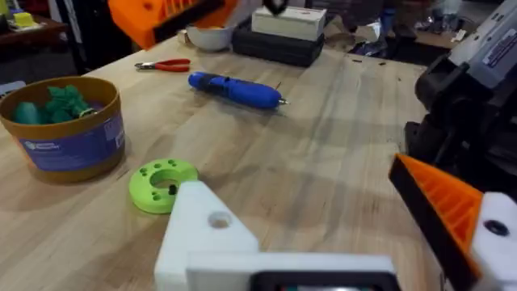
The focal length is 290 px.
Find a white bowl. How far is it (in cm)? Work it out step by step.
Pixel: (211, 40)
Edges: (189, 38), (230, 39)
Size in pixels = sqrt((230 - 189)^2 + (39 - 38)^2) = 41 px
Real size: about 11.4 cm
Distance = focal length * real size / size in pixels = 290 * 11.4 / 41 = 80.6 cm
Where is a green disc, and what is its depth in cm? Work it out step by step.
Pixel: (158, 177)
Edges: (139, 208), (178, 160)
Size in pixels = sqrt((178 - 139)^2 + (208 - 160)^2) = 62 px
Real size: about 8.4 cm
Distance = focal length * real size / size in pixels = 290 * 8.4 / 62 = 39.3 cm
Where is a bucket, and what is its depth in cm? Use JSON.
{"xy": [73, 149], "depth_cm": 35.7}
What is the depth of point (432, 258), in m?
0.34
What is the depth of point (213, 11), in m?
0.25
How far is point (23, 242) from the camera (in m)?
0.32
